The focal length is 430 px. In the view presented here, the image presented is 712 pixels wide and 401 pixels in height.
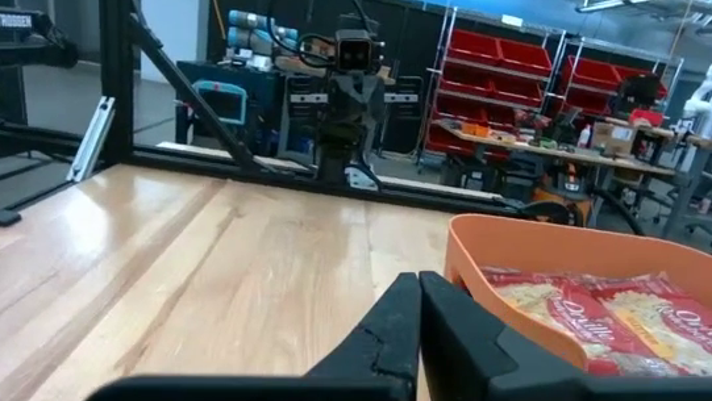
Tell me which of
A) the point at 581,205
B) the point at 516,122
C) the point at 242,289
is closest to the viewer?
the point at 242,289

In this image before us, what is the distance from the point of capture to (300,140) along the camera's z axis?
2.927 metres

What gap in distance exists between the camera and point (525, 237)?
0.401 meters

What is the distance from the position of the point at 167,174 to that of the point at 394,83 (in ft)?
1.286

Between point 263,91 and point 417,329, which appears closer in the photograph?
point 417,329

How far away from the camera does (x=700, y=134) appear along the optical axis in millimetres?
2734

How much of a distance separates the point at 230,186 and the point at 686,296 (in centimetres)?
61.0

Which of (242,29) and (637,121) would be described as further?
(637,121)

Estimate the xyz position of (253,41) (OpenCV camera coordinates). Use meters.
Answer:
(-0.590, -0.917, 2.514)

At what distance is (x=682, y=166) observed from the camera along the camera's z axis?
3.056m

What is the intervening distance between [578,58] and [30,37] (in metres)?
4.001

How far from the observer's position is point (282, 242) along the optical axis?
538mm

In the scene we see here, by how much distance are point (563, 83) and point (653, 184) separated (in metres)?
1.174

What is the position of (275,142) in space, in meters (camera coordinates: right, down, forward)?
(-0.507, -0.365, 2.746)

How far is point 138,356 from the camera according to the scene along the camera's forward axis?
0.315 m

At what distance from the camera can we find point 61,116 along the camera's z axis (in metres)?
3.327

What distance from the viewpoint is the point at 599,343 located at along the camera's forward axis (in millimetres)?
282

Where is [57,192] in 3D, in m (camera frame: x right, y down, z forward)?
(-0.388, -0.010, 0.568)

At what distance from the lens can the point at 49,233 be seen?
467mm

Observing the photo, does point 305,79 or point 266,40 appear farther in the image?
point 266,40

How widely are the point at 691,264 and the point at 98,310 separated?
541 millimetres

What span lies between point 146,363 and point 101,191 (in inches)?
14.36

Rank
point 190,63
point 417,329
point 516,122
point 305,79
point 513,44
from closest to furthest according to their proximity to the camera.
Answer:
point 417,329 < point 305,79 < point 190,63 < point 516,122 < point 513,44
